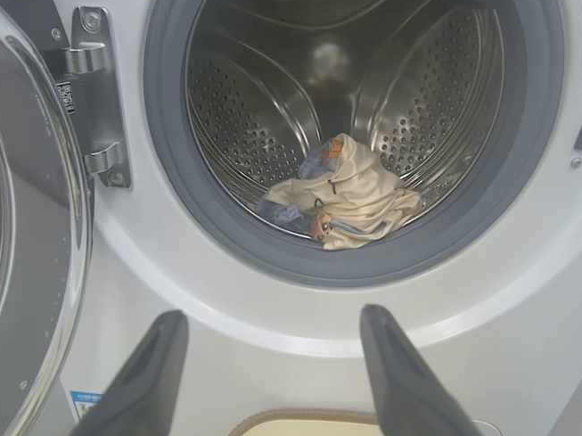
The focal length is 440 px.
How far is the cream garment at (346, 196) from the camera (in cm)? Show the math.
Actual size ≈ 10.9 cm
Edge pixels: (311, 234), (380, 162)
Apparent size = sqrt((380 - 311)^2 + (234 - 162)^2) = 100 px
Depth = focal length * actual size / apparent size = 440 * 10.9 / 100 = 48.0 cm
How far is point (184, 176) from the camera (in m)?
0.39
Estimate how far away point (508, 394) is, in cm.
49.2
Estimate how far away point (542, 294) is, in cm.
41.7
